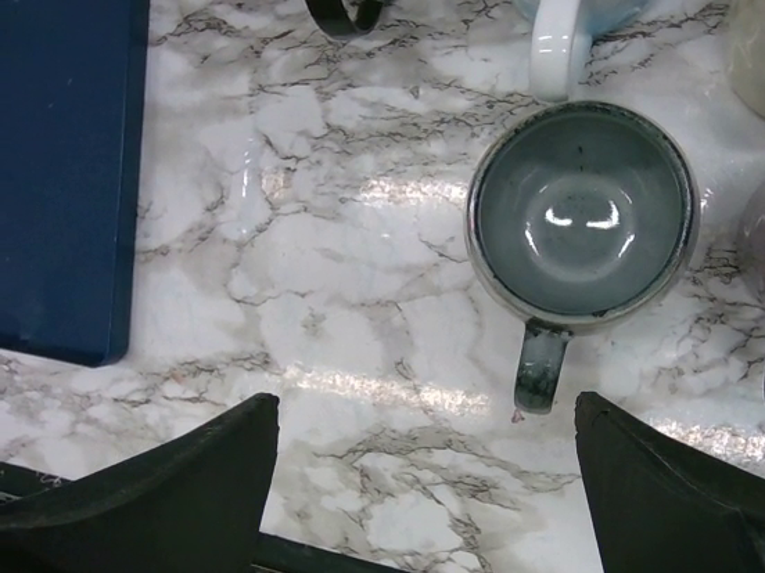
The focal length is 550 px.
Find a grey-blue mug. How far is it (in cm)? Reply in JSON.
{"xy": [582, 208], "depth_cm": 27.1}
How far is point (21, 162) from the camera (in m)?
0.356
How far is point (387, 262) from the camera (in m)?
0.305
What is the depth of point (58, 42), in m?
0.338
